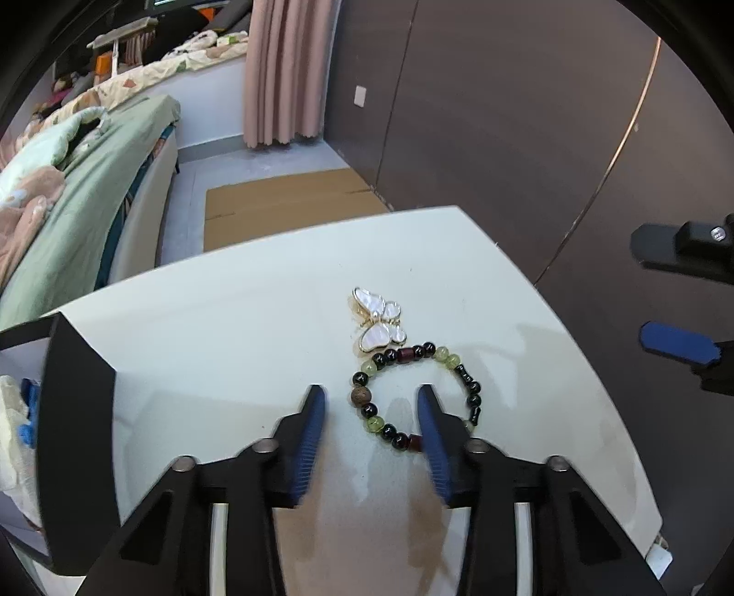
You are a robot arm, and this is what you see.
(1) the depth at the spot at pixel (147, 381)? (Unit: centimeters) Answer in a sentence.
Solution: The depth is 11.7 cm.
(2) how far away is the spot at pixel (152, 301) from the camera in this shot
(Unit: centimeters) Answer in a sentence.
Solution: The depth is 14.5 cm.
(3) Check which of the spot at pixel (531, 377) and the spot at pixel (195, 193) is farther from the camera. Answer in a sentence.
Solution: The spot at pixel (195, 193) is more distant.
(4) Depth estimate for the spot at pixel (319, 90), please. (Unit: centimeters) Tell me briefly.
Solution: 105.6 cm.
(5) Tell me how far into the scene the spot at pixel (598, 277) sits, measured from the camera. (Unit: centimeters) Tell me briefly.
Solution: Close to 39.6 cm.
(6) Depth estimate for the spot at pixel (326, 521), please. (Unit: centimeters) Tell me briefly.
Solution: Somewhere near 9.9 cm.
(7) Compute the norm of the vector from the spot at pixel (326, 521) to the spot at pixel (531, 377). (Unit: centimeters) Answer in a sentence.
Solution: The distance is about 14.1 cm.
